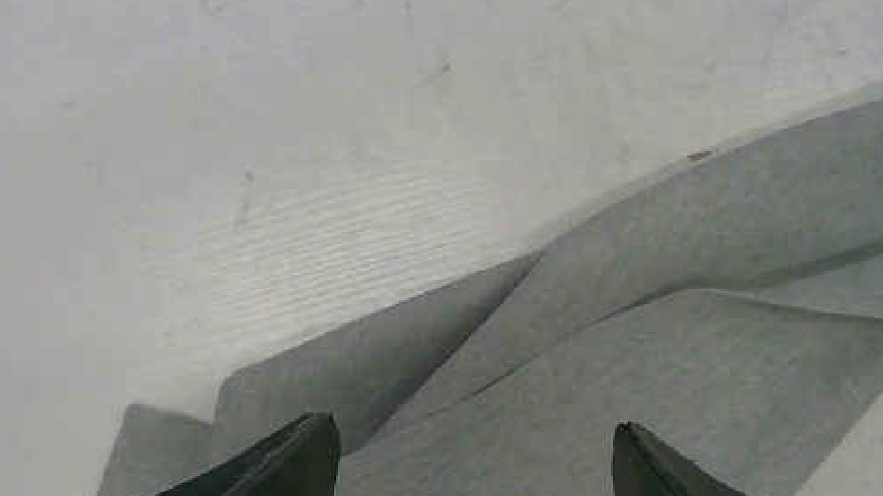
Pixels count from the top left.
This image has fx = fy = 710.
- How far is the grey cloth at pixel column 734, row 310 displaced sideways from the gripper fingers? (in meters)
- 0.116 meters right.
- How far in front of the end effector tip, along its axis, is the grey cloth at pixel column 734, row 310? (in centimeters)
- 14.9 centimeters.
